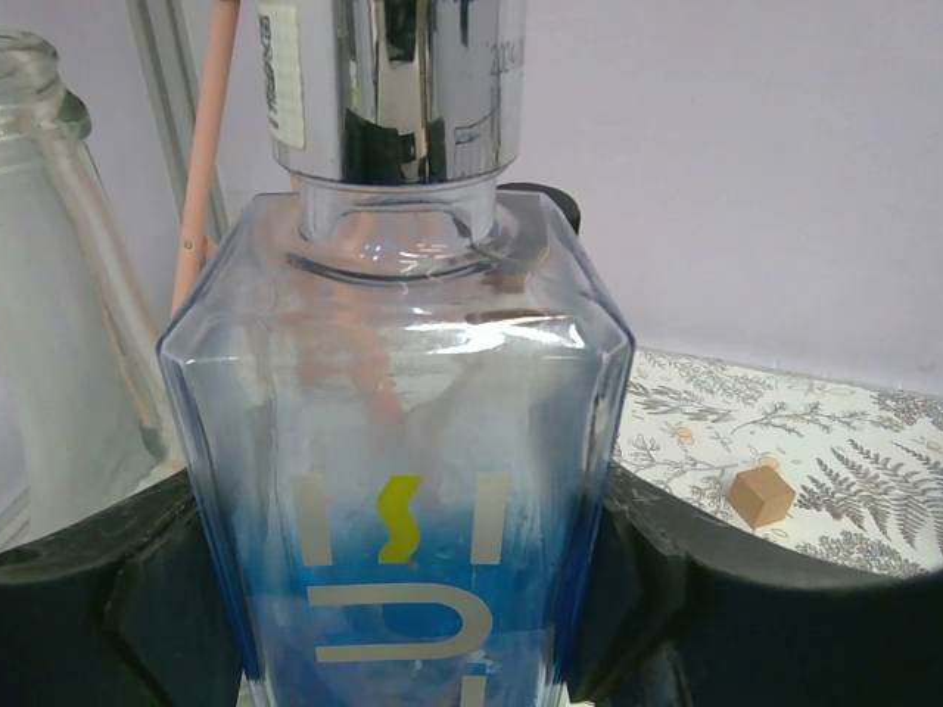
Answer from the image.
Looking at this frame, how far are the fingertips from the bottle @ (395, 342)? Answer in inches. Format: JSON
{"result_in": 3.2}
